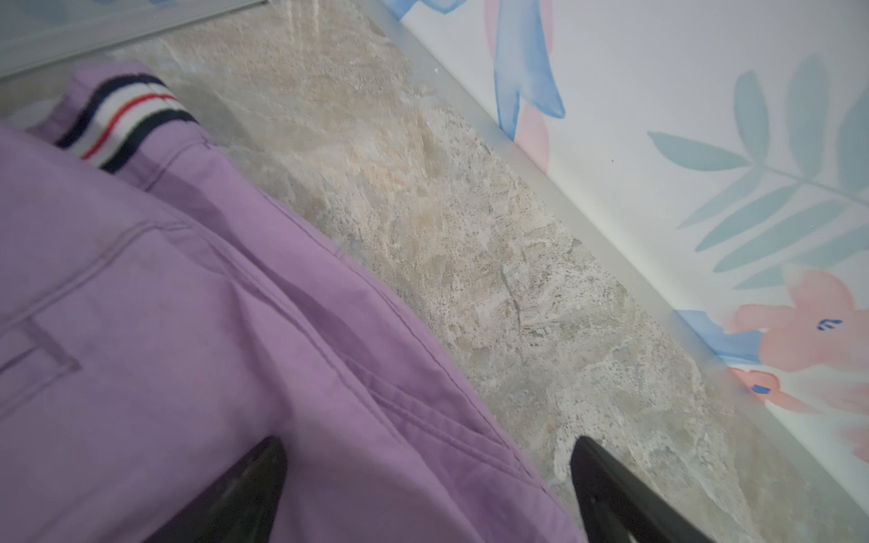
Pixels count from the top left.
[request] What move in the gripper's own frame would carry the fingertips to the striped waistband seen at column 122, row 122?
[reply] 107 millimeters to the left, 85 millimeters up and 55 millimeters forward
